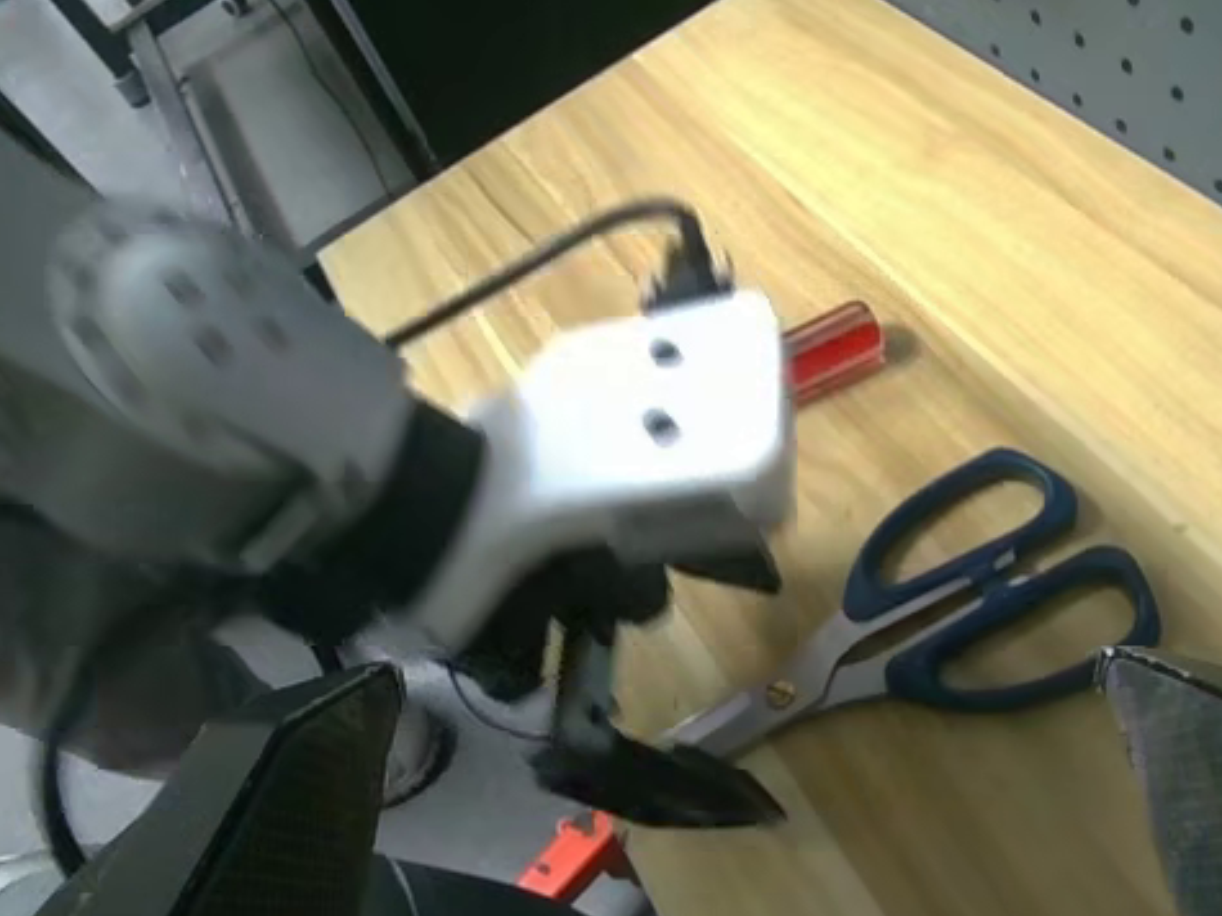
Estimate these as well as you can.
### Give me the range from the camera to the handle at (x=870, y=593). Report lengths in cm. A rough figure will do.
31 centimetres.

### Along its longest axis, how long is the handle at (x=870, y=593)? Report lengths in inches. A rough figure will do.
3 inches.

